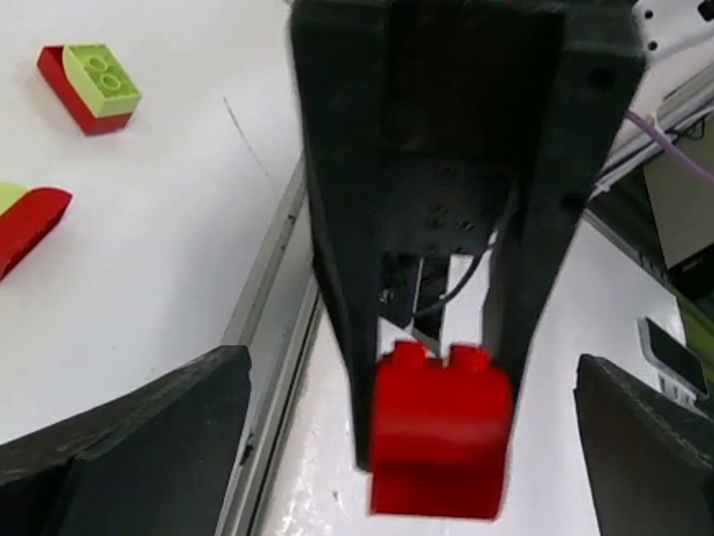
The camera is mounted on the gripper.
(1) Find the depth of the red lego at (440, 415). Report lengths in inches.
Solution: 6.0 in.
